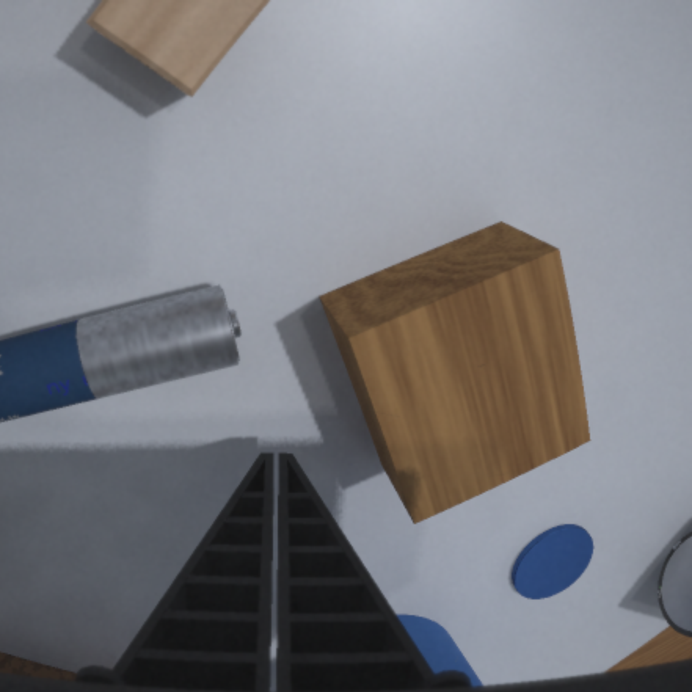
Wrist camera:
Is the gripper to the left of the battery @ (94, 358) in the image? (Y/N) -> N.
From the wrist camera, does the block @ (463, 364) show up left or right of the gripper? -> Right.
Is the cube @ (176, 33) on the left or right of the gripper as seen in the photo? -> Left.
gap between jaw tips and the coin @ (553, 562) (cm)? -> Roughly 8.7 cm.
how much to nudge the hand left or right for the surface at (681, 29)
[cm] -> Right: 8.5 cm.
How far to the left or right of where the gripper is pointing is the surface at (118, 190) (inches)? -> Left: 1.1 in.
